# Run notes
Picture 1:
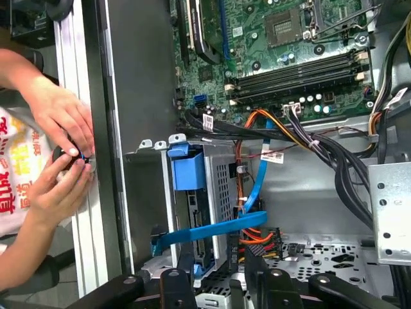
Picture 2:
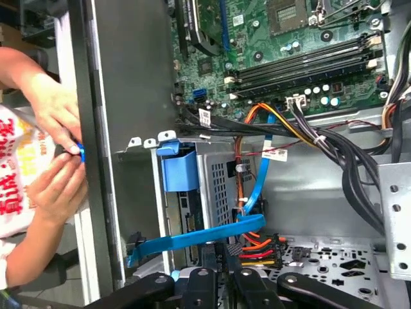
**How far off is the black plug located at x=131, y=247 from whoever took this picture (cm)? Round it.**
~14 centimetres.

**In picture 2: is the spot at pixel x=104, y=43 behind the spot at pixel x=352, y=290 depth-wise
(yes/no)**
Yes.

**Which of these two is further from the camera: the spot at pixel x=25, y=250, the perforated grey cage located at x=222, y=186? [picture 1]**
The spot at pixel x=25, y=250.

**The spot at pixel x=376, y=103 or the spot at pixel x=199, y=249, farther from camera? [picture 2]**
The spot at pixel x=376, y=103.

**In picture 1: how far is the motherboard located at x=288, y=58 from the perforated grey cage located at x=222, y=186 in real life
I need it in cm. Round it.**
~18 centimetres.

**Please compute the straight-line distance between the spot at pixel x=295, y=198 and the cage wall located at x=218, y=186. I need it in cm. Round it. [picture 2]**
~13 centimetres.

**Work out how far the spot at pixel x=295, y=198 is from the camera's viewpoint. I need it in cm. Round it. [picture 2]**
~31 centimetres.

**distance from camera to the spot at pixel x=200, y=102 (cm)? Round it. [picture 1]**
~35 centimetres.

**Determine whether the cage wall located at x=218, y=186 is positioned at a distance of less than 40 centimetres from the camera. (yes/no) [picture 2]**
Yes.

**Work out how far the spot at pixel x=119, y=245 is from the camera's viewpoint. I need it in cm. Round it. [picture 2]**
~22 centimetres.

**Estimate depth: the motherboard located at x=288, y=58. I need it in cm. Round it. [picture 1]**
~31 centimetres.

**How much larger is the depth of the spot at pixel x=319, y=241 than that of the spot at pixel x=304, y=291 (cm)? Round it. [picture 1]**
~20 centimetres.

